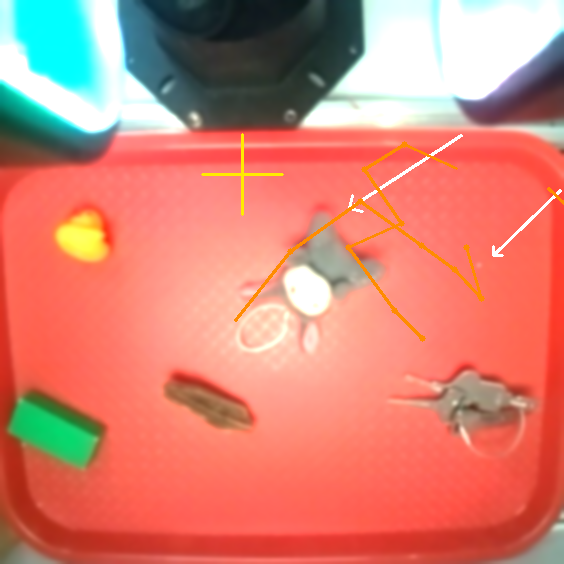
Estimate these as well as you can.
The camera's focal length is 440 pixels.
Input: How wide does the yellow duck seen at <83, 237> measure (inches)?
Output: 1.0 inches
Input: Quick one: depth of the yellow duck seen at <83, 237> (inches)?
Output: 8.7 inches
